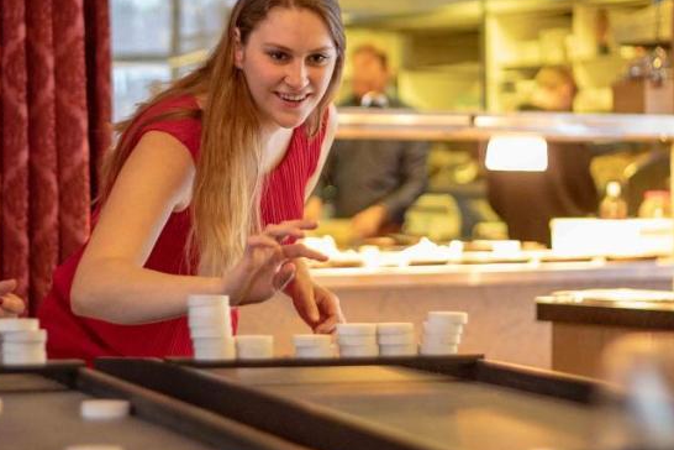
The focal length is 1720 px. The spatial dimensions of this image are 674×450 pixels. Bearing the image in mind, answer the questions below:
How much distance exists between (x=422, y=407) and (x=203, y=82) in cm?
130

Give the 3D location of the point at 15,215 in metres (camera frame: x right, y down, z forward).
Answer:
(-0.95, -0.03, 5.07)

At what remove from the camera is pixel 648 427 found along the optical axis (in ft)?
3.56

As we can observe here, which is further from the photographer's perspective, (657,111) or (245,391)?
(657,111)

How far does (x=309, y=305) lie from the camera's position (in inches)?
124

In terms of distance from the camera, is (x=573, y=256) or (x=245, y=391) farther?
(x=573, y=256)

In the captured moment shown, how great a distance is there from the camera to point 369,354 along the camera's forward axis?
8.37ft

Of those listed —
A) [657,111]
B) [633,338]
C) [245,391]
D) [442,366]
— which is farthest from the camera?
[657,111]

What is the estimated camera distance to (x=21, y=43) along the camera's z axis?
5.08 meters

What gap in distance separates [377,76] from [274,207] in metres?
5.50

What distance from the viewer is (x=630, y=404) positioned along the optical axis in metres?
1.10

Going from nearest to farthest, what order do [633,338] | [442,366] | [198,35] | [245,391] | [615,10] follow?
[245,391] → [442,366] → [633,338] → [198,35] → [615,10]

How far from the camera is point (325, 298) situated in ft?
10.4

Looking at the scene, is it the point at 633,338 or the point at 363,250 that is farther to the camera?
the point at 363,250

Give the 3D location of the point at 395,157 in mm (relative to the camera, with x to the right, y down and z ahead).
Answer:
(258, -297, 7593)

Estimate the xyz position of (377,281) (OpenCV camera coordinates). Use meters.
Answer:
(0.13, 0.18, 5.66)

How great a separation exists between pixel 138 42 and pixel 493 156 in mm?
1386

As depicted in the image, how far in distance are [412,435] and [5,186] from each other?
342 centimetres

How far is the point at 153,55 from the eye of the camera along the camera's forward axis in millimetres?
5409

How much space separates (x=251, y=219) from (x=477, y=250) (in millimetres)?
3075

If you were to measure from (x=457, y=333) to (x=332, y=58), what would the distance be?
793 millimetres

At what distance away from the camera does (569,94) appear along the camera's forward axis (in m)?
8.25

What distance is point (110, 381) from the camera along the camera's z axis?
2.20 metres
